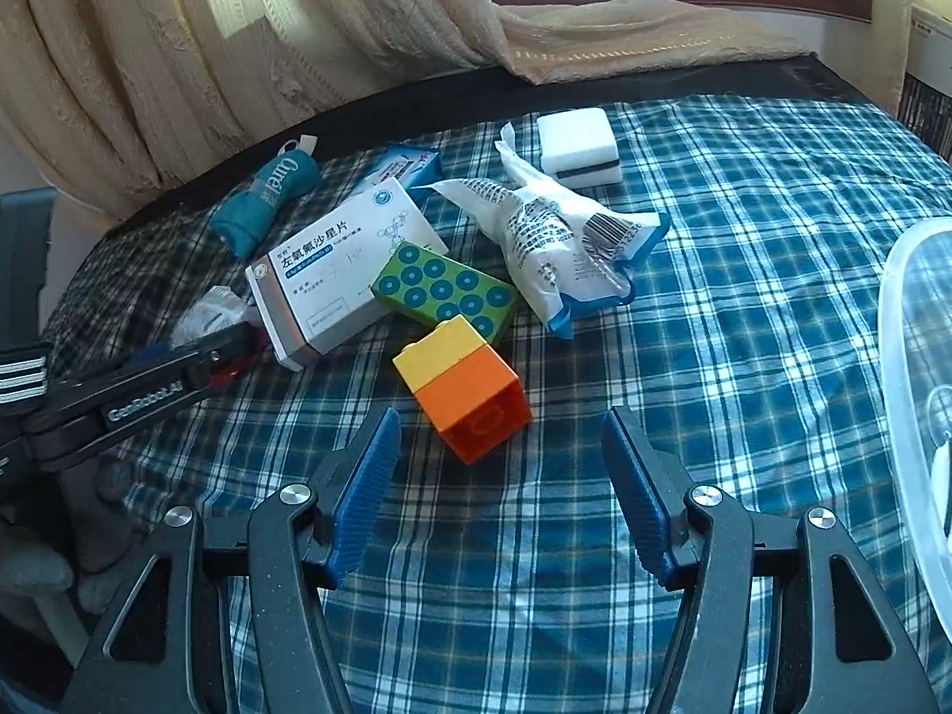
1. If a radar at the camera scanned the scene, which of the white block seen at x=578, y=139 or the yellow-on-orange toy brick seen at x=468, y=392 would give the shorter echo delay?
the yellow-on-orange toy brick
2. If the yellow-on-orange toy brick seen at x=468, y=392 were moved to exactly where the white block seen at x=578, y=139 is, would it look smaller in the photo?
yes
